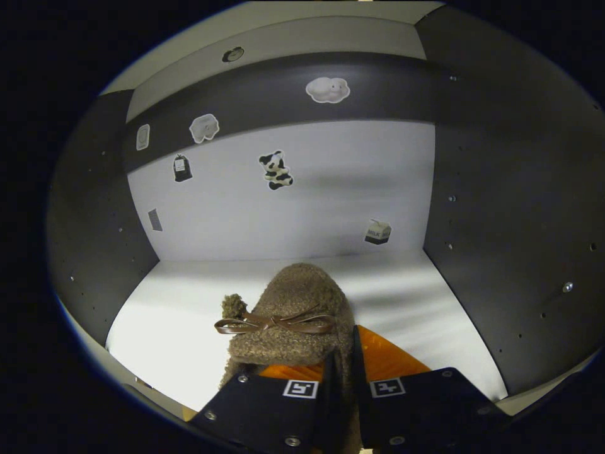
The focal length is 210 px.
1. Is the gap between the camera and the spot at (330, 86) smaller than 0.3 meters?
Yes.
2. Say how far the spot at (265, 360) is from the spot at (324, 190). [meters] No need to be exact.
0.20 meters.
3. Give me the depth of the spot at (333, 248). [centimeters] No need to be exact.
28 centimeters.
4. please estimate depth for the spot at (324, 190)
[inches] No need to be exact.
9 inches.
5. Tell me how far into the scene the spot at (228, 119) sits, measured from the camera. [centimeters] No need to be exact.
19 centimeters.
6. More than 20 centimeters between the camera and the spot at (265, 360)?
No.
